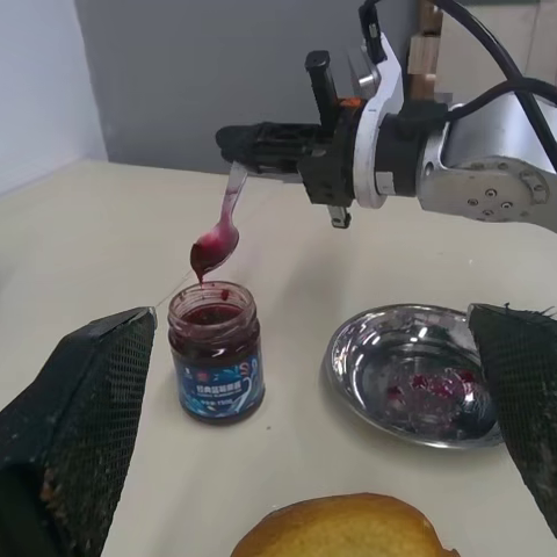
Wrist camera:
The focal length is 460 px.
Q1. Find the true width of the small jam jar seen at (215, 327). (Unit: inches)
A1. 2.0 inches

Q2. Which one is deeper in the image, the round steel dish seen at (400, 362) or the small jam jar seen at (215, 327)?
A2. The round steel dish

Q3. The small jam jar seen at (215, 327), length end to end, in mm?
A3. 87 millimeters

